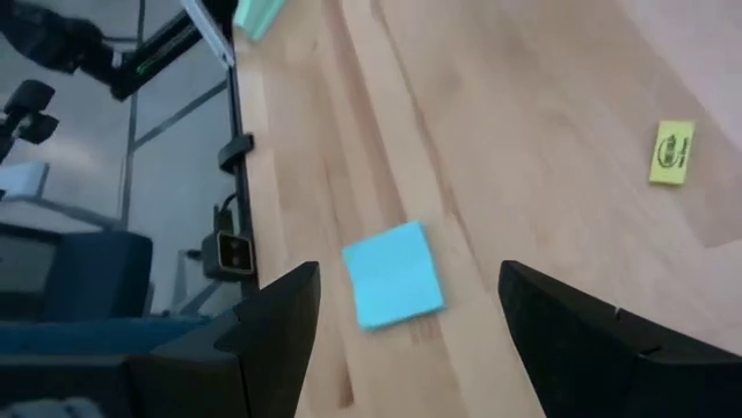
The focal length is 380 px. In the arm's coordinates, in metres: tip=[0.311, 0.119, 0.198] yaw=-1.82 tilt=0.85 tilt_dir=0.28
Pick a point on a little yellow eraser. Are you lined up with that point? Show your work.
Little yellow eraser: pixel (676, 131)
Spot straight below the gripper: (525, 317)
Offset right in the picture ≈ 0.117 m
Offset up in the picture ≈ 0.123 m
Picture right, in the arm's axes = (cos(yaw), sin(yaw)) = (cos(-1.82), sin(-1.82)) = (-0.247, -0.969)
Picture up, in the arm's axes = (-sin(yaw), cos(yaw)) = (0.969, -0.247)
Move = offset right × picture right + offset up × picture up = 0.117 × (-0.247, -0.969) + 0.123 × (0.969, -0.247) = (0.090, -0.144) m
New position = tip + move = (0.311, 0.119) + (0.090, -0.144) = (0.401, -0.025) m
Length of the move = √(0.090² + (-0.144)²) = 0.170 m
Lined up (within 0.02 m)? 0.170 ≥ 0.02, so no
